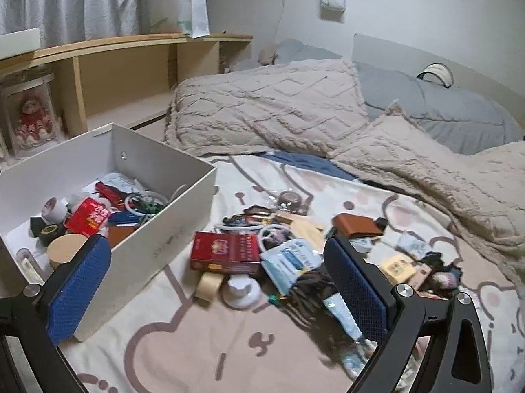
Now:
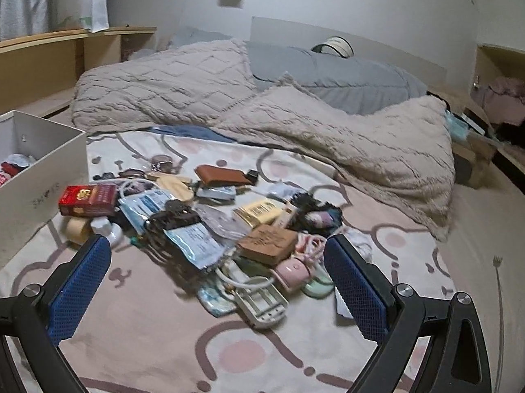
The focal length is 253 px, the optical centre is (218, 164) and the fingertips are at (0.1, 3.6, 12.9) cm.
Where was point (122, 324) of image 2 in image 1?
out of view
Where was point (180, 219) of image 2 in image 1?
[335, 285]
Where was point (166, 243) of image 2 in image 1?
[318, 310]
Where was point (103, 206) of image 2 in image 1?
[247, 265]
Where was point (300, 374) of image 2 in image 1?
out of view
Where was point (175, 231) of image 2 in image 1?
[332, 299]
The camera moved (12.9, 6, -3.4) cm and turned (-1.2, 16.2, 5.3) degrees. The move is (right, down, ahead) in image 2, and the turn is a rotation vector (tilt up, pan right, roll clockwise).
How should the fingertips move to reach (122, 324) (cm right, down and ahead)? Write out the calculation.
Same point in image 1: out of view, so can't triangulate
Depth ≈ 22.6 cm
Right of the camera ≈ -10.7 cm
Down from the camera ≈ 18.0 cm
Offset = (right, down, depth) - fingertips = (-10.7, 18.0, 22.6) - (0.1, 3.6, 12.9) = (-10.8, 14.4, 9.7) cm
Between the fingers? no
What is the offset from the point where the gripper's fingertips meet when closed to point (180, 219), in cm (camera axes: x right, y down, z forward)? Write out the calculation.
Same point in image 1: (335, 285)
Lens distortion: too large to triangulate
Depth ≈ 32.7 cm
Right of the camera ≈ -5.1 cm
Down from the camera ≈ 7.3 cm
Offset = (right, down, depth) - fingertips = (-5.1, 7.3, 32.7) - (0.1, 3.6, 12.9) = (-5.2, 3.7, 19.8) cm
Between the fingers? no
